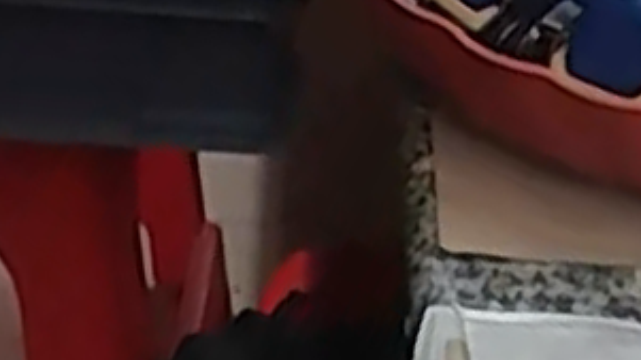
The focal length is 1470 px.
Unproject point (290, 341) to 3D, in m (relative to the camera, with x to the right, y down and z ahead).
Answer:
(-0.013, 0.074, 0.681)

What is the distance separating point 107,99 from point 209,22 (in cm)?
10.0

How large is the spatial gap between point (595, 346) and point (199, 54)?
440 millimetres

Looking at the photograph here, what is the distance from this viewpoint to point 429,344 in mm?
369

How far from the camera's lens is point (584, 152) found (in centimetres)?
39.6

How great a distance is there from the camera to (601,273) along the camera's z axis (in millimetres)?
388

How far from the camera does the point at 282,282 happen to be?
0.770 metres

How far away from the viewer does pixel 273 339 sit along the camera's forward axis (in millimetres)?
685

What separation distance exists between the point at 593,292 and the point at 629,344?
0.028 metres

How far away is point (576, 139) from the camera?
1.284ft

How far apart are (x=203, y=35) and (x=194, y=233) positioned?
0.558m

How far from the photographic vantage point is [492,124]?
1.357 feet

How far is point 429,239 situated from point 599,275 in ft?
0.154

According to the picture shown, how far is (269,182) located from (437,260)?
1.129m

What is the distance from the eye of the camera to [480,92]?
0.403 m

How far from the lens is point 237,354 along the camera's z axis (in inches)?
27.05

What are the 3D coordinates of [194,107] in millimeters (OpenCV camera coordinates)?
(-66, -39, 787)

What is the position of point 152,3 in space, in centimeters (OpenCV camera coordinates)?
(-8.7, -9.2, 76.7)
